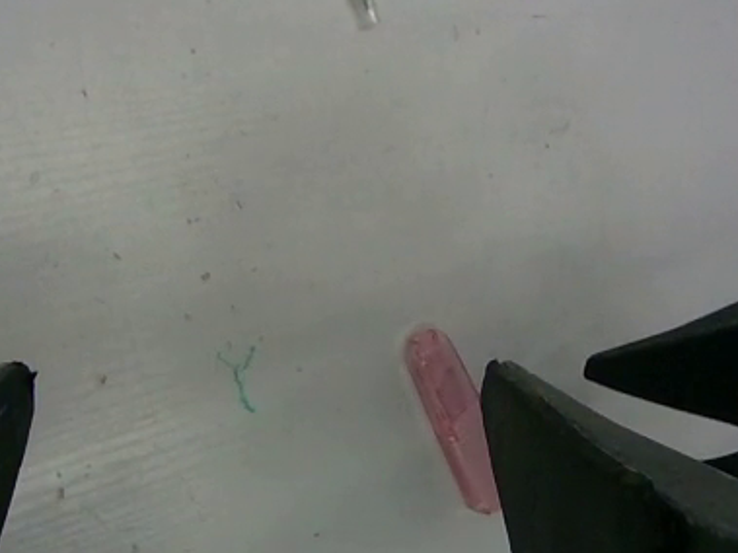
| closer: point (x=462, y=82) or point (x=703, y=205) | point (x=462, y=82) |
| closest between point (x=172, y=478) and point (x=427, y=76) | point (x=172, y=478) |
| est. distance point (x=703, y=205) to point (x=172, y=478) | 0.37 m |
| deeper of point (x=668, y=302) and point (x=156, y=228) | point (x=668, y=302) |
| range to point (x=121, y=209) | 0.25 m |
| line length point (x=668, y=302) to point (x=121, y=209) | 0.33 m |
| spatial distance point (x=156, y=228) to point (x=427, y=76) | 0.15 m |
